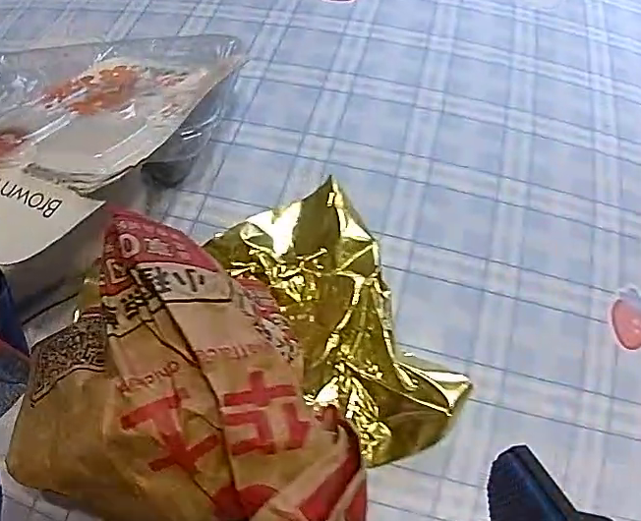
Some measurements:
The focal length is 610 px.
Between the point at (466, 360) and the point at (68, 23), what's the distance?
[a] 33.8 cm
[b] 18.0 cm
[a]
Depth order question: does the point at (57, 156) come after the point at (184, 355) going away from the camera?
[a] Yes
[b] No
[a]
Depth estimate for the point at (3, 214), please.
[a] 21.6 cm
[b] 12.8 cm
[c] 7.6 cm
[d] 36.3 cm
[a]
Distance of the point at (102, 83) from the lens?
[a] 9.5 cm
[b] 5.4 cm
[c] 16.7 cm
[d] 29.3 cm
[d]
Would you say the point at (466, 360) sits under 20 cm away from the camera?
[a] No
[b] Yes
[a]
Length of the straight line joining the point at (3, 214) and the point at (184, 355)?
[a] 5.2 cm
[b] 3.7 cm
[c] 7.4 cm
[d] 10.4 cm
[d]
